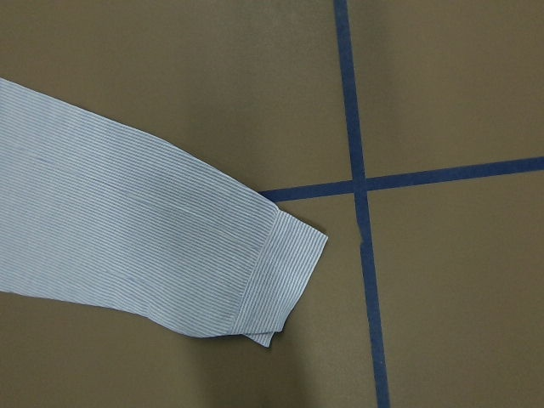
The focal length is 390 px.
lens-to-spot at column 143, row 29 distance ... 0.31 metres
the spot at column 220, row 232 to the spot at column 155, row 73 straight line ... 0.14 metres
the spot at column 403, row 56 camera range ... 0.29 metres
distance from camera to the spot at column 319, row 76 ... 0.30 metres
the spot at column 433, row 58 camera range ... 0.29 metres
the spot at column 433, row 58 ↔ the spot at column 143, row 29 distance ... 0.22 metres
